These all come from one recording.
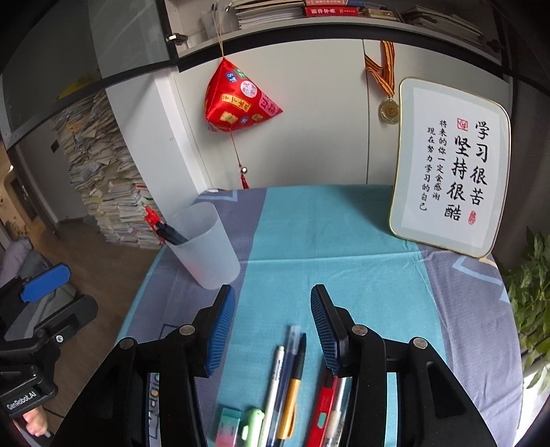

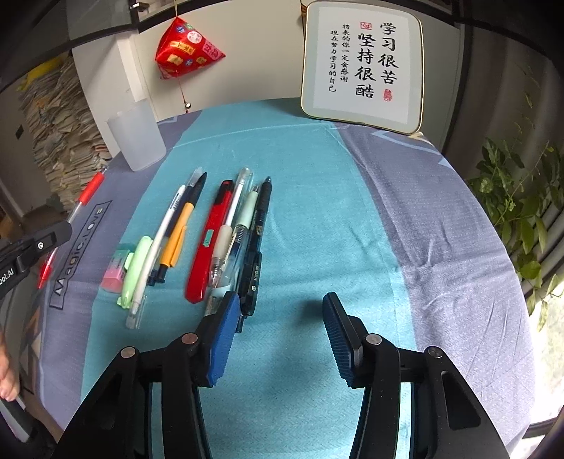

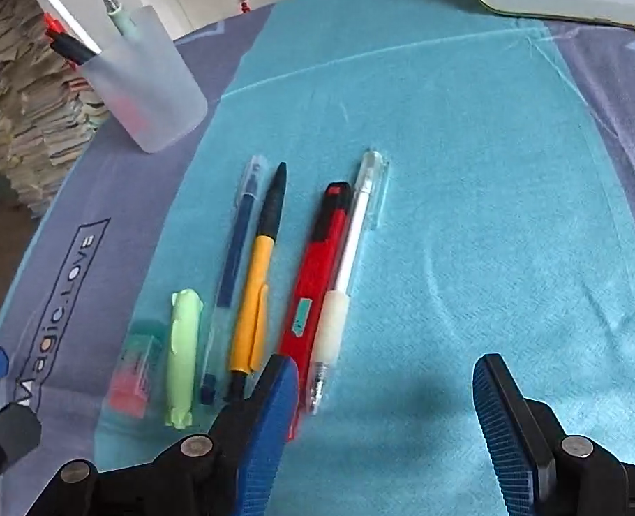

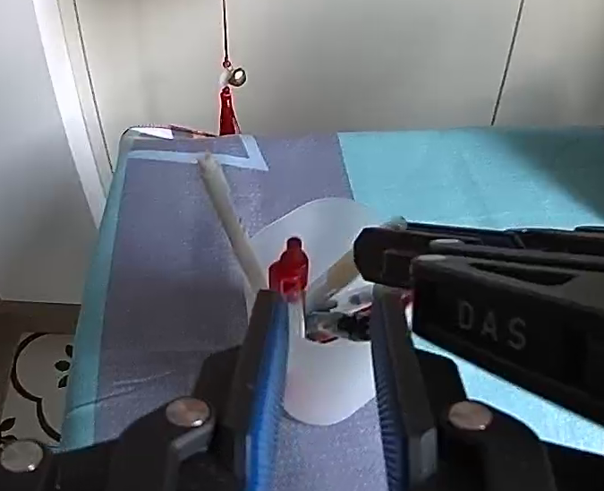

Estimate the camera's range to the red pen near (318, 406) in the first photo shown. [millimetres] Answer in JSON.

{"answer_mm": 150}

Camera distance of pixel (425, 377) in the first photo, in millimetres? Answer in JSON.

{"answer_mm": 45}

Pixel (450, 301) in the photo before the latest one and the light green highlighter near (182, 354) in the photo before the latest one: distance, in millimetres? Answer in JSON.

{"answer_mm": 117}

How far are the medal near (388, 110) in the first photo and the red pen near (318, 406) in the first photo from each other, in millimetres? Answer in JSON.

{"answer_mm": 599}

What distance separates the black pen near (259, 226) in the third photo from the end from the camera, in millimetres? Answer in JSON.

{"answer_mm": 167}

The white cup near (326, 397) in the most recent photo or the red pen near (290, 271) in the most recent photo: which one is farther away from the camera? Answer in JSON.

{"answer": "white cup"}

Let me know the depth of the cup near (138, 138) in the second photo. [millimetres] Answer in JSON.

{"answer_mm": 232}

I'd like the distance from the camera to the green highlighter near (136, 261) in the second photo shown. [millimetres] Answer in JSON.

{"answer_mm": 149}

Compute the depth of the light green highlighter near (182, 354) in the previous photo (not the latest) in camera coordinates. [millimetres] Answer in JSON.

{"answer_mm": 183}

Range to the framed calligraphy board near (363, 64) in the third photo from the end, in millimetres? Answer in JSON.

{"answer_mm": 231}

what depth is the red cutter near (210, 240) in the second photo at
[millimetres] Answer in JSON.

{"answer_mm": 162}

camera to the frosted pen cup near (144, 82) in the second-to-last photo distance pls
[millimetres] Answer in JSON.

{"answer_mm": 272}

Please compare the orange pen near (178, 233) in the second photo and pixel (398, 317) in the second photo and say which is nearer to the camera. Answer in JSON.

{"answer": "pixel (398, 317) in the second photo"}

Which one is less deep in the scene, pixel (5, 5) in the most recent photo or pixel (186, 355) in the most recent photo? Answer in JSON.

{"answer": "pixel (186, 355) in the most recent photo"}

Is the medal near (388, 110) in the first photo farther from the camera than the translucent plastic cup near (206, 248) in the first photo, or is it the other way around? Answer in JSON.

{"answer": "medal"}

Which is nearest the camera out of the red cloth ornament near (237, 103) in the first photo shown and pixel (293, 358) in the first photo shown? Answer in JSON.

{"answer": "pixel (293, 358) in the first photo shown"}

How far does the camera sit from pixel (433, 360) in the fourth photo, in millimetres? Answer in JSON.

{"answer_mm": 99}

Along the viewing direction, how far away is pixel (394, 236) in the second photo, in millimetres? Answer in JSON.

{"answer_mm": 156}

